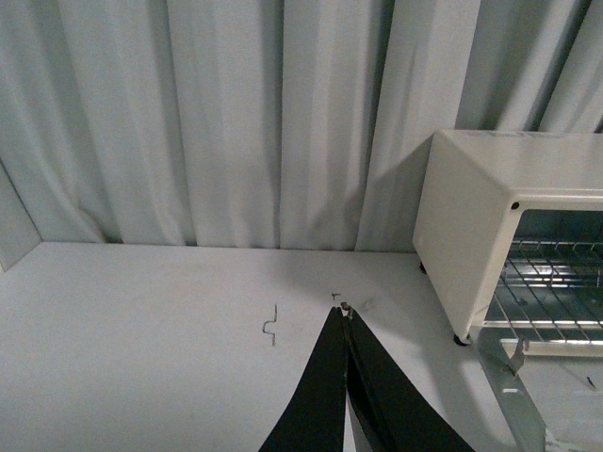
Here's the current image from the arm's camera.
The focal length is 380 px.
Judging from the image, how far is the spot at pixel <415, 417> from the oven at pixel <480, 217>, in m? 0.339
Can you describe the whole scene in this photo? A white, boxy toaster oven with wire racks inside stands at the right of a plain, pale surface, partly out of view. Pale curtains hang across the background, and dark, pointed gripper fingers reach in from the bottom edge.
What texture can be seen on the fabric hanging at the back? It has soft vertical folds running from top to bottom.
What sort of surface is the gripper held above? A plain, pale tabletop
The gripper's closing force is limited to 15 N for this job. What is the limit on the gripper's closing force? The closing force is limited to 15 N.
